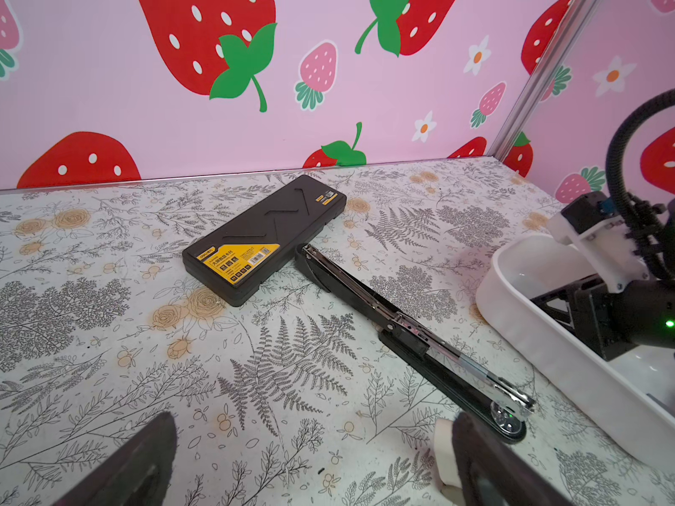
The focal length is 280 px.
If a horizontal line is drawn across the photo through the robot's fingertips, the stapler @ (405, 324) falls above it.
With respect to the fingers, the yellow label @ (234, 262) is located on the left.
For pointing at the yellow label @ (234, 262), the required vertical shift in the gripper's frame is down.
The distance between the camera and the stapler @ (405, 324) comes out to 30.1cm.
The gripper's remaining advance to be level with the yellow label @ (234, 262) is 22.9cm.
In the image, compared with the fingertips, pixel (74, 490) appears lower.
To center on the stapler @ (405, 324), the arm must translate right.
